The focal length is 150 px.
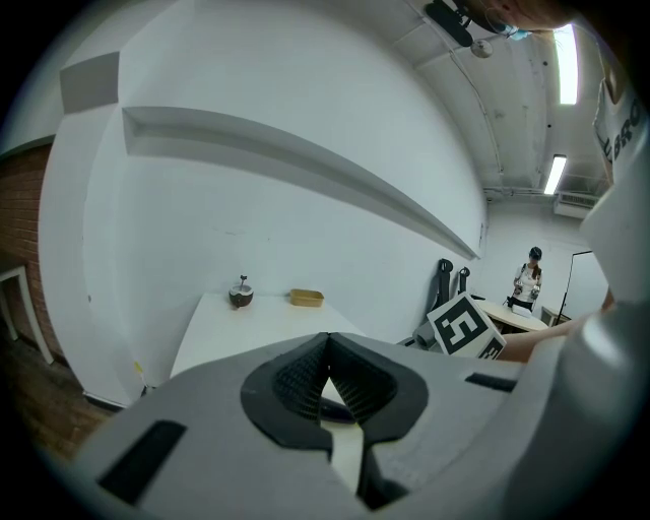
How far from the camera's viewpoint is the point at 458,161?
1529 mm

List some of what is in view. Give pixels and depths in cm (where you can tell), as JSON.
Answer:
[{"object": "small round brown cup", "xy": [242, 295], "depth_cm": 56.7}, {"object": "person", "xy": [530, 280]}, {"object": "flat yellow block", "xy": [306, 299], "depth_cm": 73.9}]

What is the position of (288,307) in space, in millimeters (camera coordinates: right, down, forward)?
(-185, 235, 701)

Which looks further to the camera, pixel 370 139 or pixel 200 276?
pixel 370 139

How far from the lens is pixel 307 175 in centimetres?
77.0

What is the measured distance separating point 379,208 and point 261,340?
1078 millimetres

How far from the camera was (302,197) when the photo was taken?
2.556 feet

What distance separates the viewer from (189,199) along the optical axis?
20.43 inches

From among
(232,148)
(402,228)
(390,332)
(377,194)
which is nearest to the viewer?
(232,148)

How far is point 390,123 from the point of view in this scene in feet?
2.674

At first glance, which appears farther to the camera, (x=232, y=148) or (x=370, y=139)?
(x=370, y=139)

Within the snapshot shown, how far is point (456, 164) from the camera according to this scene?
148.9 centimetres

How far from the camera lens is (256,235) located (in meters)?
0.698

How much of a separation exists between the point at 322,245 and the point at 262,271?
364mm

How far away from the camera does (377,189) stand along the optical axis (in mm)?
1000

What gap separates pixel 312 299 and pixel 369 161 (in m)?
0.815

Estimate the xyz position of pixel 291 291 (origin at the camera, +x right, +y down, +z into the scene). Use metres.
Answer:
(-0.190, 0.180, 0.789)

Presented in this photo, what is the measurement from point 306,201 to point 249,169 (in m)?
0.330
